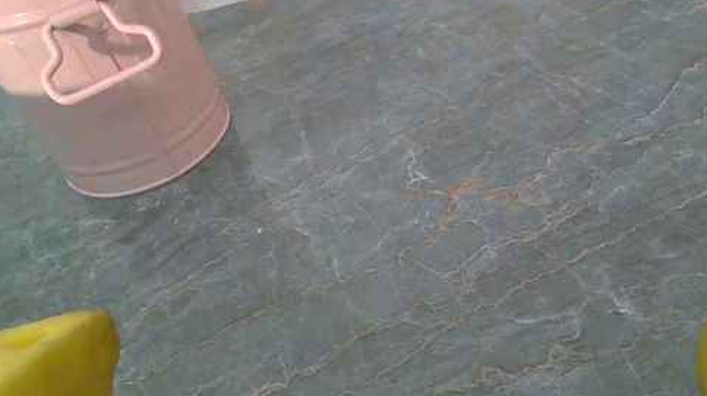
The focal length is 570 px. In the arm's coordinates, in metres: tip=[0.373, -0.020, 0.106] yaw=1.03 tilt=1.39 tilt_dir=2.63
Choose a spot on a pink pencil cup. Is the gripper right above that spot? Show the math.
Pink pencil cup: at (87, 38)
Going straight down, the gripper lands: below the picture
Offset right in the picture ≈ -0.135 m
Offset up in the picture ≈ 0.155 m
Picture right, in the arm's axes = (cos(yaw), sin(yaw)) = (cos(1.03), sin(1.03)) = (0.515, 0.857)
Picture up, in the arm's axes = (-sin(yaw), cos(yaw)) = (-0.857, 0.515)
Move = offset right * picture right + offset up * picture up = -0.135 * (0.515, 0.857) + 0.155 * (-0.857, 0.515) = (-0.202, -0.036) m
Goal = tip + move = (0.373, -0.020) + (-0.202, -0.036) = (0.171, -0.056) m
Length of the move = sqrt((-0.202)^2 + (-0.036)^2) = 0.205 m
Lined up (within 0.02 m)? 0.205 >= 0.02, so no
